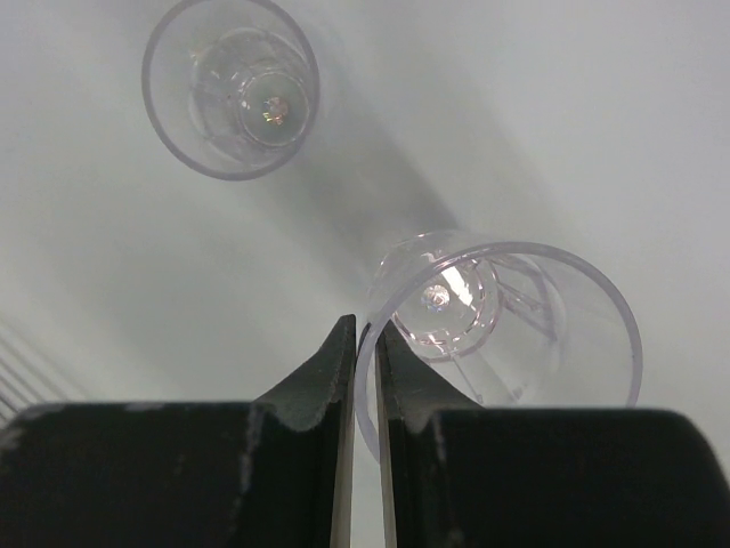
Q1. What distance separates pixel (x=477, y=58) from the camera?
(A) 17.9 inches (B) 8.3 inches
A1. B

Q2. What distance separates pixel (x=607, y=241) from the camera?
(A) 13.5 inches (B) 9.1 inches
A2. B

Q3. What distance separates pixel (x=185, y=46) from the camera?
(A) 17.8 inches (B) 8.5 inches (C) 37.3 inches (D) 78.0 inches
A3. B

Q4. What distance separates pixel (x=639, y=25) from the camera?
(A) 2.1 inches (B) 4.1 inches (C) 1.1 inches (D) 8.1 inches
A4. D

Q5. What distance separates pixel (x=66, y=61) from the camera?
(A) 14.2 inches (B) 8.7 inches
A5. B

Q6. What distance separates pixel (x=577, y=214) from the camera?
(A) 9.0 inches (B) 5.4 inches
A6. A

Q7. Depth to pixel (x=154, y=167), please.
(A) 33.5 inches (B) 17.4 inches (C) 9.1 inches (D) 4.7 inches
A7. C

